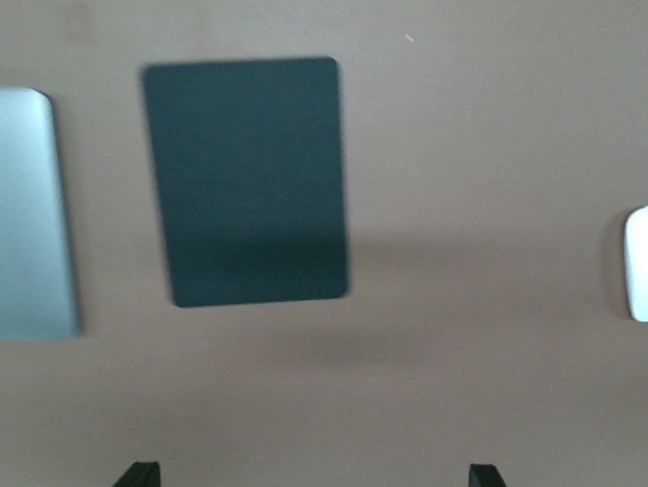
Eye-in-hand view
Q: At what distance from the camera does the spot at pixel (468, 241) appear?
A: 18.7 inches.
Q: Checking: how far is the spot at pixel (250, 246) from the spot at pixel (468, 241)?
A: 7.8 inches.
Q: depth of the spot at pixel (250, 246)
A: 18.5 inches.
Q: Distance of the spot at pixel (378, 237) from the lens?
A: 18.6 inches.
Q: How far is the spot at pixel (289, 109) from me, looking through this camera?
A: 17.6 inches.
